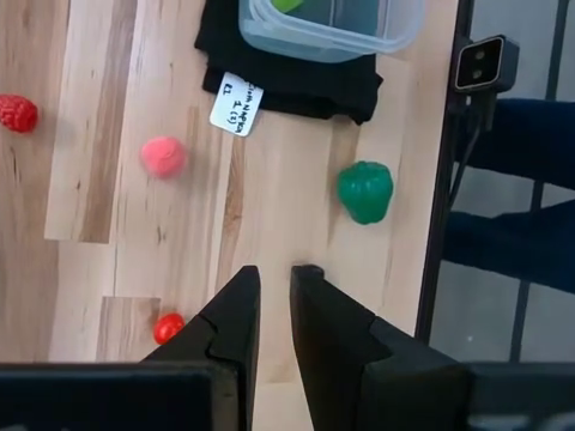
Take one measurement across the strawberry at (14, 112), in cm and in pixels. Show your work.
Actual size ≈ 2.3 cm
Edges: (14, 95), (14, 131)
Apparent size = 131 - 95 = 36 px
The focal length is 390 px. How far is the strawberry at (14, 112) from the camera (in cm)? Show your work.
Depth = focal length * actual size / apparent size = 390 * 2.3 / 36 = 24.9 cm
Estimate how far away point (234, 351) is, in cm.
6.1
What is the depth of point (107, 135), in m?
0.287
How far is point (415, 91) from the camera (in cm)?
39.2
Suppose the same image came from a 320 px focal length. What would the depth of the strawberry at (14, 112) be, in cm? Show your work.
Depth = focal length * actual size / apparent size = 320 * 2.3 / 36 = 20.4 cm
